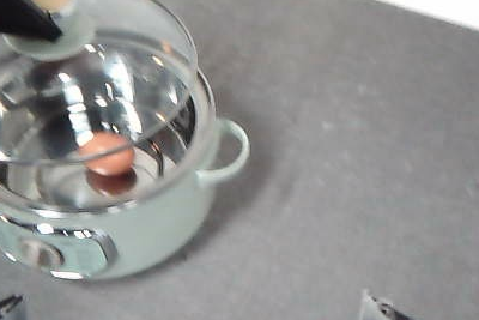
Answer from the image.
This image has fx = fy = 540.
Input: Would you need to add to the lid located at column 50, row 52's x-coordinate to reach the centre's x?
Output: yes
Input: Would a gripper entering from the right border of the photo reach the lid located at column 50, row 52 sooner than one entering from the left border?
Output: no
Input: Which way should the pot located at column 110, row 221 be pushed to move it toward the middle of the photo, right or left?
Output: right
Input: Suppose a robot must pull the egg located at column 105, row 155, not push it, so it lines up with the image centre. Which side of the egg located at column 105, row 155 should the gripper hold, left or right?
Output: right
